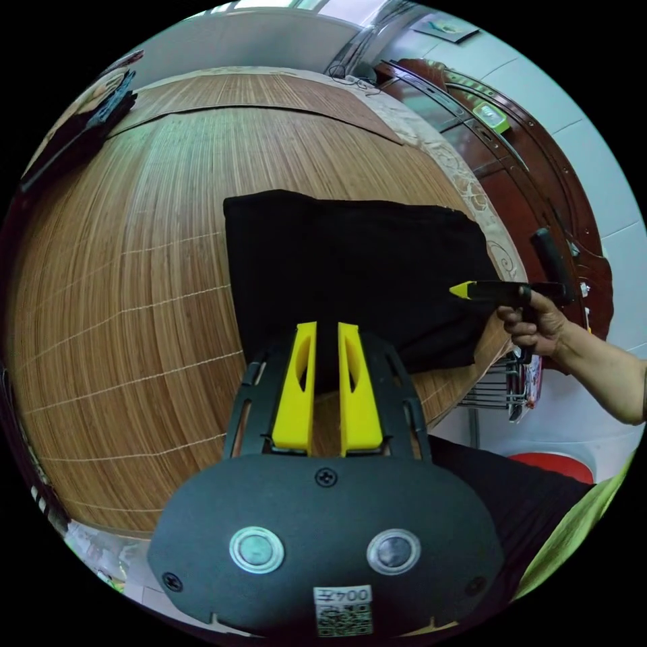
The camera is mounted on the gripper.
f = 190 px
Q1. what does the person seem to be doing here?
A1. folding or arranging a garment

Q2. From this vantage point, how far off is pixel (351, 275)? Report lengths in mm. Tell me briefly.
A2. Approximately 228 millimeters.

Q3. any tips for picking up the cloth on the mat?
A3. pinch it gently by an edge or corner

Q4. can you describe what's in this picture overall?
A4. it's a fisheye view of a bed covered with a bamboo-style mat, with a piece of black fabric lying on it. a gripper with yellow jaws is in the foreground, and a hand on the right holds another yellow-tipped tool. there's a dark reddish wooden headboard and a light tiled floor off to the right.

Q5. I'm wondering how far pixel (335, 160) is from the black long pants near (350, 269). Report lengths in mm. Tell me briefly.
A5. Close to 268 millimeters.

